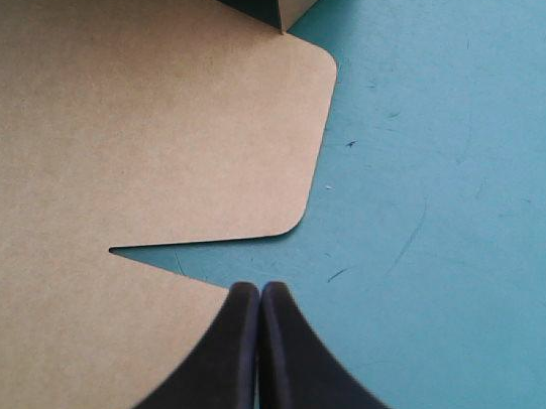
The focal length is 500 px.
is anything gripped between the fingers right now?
No, the dark fingers look closed together with nothing visible between them.
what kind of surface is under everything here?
A flat teal-blue surface with some scuffs and dark marks on it.
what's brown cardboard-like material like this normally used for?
It's normally used for making boxes and packaging.
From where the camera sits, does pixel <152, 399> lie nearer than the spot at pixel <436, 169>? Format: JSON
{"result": true}
